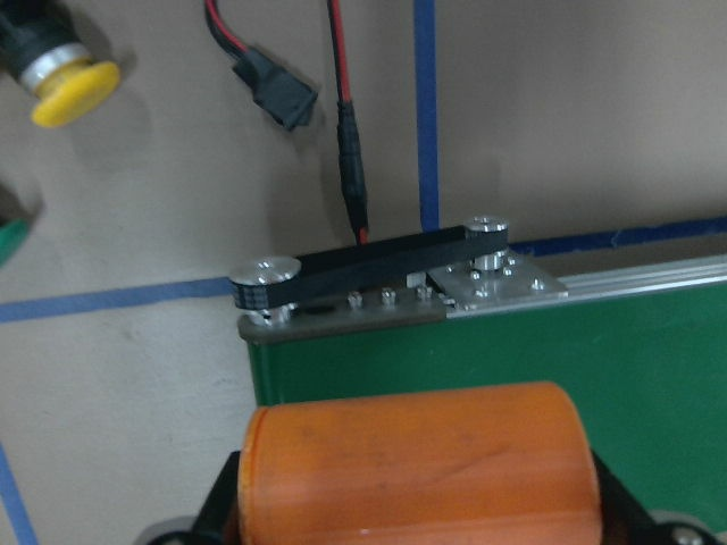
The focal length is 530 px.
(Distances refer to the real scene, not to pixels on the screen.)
The spot at <306, 221> lies at a distance from the spot at <310, 343> of about 0.08 m.
The depth of the spot at <218, 402> is 0.29 m.
Of the spot at <306, 221> and the spot at <436, 330>, the one farther from the camera is the spot at <306, 221>.
The camera sees the spot at <72, 140> at a depth of 0.23 m.
From where the picture was taken, the spot at <439, 307> is about 0.21 m away.
The depth of the spot at <310, 343> is 0.20 m.
From the viewpoint of this photo, the spot at <200, 73> is 0.23 m away.
